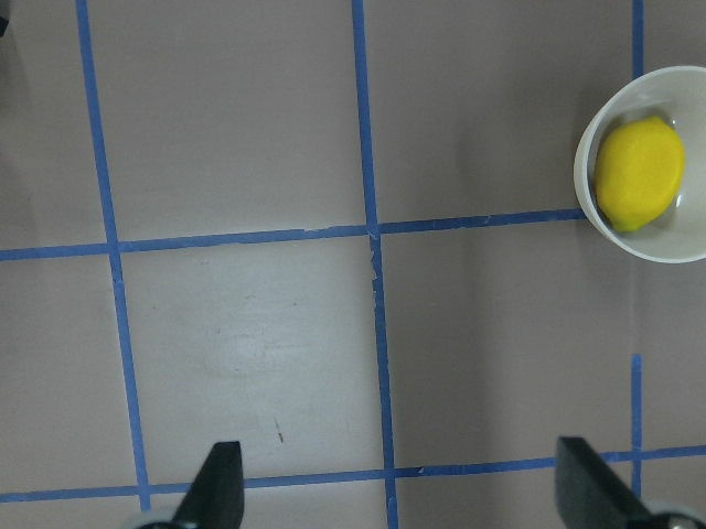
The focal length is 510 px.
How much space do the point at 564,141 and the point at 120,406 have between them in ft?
1.581

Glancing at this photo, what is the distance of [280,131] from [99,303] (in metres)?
0.233

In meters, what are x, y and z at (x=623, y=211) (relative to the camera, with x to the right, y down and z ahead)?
(0.220, -0.046, 0.420)

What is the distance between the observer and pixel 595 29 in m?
0.448

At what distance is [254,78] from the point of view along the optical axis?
17.79 inches

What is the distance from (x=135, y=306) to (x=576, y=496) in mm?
436

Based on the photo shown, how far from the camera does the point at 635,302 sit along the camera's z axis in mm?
479

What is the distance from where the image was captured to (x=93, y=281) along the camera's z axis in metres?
0.475

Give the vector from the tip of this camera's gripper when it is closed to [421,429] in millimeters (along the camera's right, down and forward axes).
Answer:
(51, 100, 334)

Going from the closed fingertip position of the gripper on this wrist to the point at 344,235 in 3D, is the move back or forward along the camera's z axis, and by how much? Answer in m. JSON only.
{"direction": "forward", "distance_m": 0.310}

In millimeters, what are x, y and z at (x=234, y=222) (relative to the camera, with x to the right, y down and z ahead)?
(-111, -41, 468)

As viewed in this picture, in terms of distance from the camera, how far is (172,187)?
464 millimetres

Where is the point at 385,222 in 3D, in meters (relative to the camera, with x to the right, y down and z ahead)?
(0.027, -0.041, 0.469)

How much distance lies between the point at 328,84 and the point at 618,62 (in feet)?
0.845

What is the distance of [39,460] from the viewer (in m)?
0.497

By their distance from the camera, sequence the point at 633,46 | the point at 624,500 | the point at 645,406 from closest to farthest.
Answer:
the point at 624,500 → the point at 633,46 → the point at 645,406

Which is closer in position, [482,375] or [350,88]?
[350,88]

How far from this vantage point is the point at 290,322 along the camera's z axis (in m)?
0.481

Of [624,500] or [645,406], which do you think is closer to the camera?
[624,500]

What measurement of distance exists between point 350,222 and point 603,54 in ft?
0.881

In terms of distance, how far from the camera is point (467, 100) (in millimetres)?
455

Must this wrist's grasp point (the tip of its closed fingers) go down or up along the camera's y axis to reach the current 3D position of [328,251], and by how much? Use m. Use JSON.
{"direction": "up", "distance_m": 0.071}

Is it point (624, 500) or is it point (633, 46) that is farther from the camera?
point (633, 46)

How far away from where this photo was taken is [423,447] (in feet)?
1.629

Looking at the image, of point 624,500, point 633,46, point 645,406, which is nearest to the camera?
point 624,500

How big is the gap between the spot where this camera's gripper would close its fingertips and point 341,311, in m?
0.321

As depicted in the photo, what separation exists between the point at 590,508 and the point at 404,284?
35.6 centimetres
